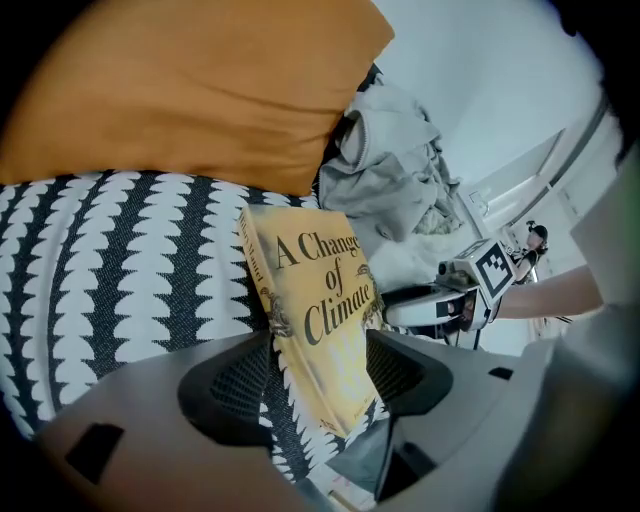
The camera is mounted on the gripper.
Depth of the book from the viewer (inches)?
Maybe 4.7 inches.
